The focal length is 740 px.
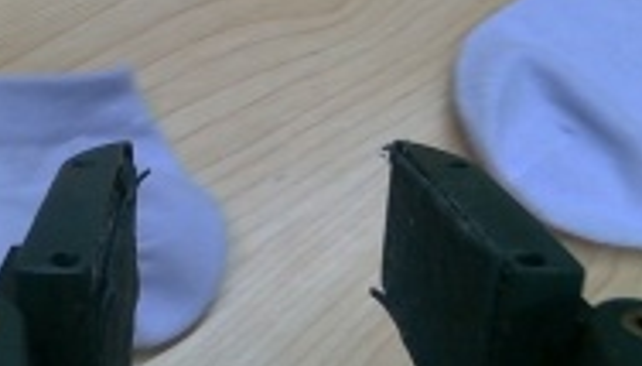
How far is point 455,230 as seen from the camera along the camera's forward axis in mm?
86

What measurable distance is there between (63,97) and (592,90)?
148 mm

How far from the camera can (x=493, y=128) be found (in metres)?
0.208

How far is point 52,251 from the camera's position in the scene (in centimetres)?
7.3

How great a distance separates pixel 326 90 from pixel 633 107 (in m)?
0.088

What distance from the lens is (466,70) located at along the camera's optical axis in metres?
0.217

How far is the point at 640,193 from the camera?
213mm

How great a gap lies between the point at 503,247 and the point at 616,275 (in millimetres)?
135

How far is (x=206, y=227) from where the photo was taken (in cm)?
17.2

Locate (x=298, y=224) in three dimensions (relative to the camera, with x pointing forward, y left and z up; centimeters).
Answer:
(18.7, 0.6, -1.0)

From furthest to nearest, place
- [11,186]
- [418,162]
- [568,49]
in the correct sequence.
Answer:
[568,49] > [11,186] > [418,162]

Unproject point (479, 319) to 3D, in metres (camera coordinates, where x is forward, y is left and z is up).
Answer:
(0.080, -0.016, -0.014)

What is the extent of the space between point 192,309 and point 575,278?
0.104 metres

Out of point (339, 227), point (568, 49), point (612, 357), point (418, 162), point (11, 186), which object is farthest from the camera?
point (568, 49)

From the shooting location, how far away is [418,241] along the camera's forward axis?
97 mm

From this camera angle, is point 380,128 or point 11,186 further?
point 380,128

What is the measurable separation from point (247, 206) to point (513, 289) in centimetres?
11.6

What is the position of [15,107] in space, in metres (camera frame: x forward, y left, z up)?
(0.171, 0.074, 0.018)

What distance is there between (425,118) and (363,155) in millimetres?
23

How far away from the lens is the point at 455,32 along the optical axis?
0.233m

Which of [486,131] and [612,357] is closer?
[612,357]

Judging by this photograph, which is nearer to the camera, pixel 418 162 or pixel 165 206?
pixel 418 162

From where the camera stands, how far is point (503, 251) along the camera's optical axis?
0.079 meters
